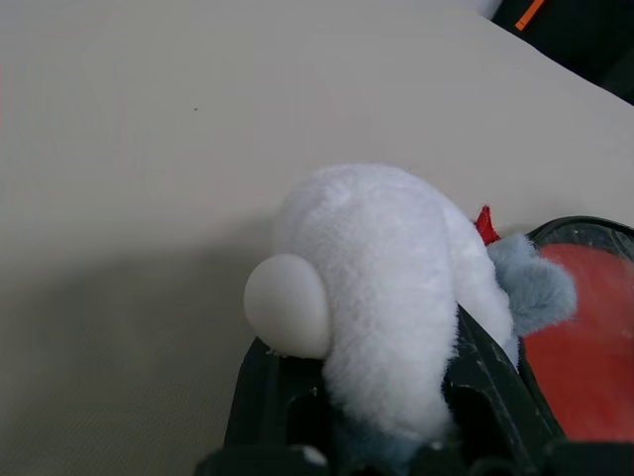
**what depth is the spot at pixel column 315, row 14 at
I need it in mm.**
310 mm.

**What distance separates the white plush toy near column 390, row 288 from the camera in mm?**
59 mm.

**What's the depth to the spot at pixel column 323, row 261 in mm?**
63 mm.

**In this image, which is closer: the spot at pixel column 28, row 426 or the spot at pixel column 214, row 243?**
The spot at pixel column 28, row 426.

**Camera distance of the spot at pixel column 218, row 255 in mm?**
126 mm.

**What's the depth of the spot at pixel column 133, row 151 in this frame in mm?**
144 mm.

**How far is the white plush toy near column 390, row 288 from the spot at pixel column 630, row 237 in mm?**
198 mm.

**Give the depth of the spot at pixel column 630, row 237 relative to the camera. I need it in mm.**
193 mm.

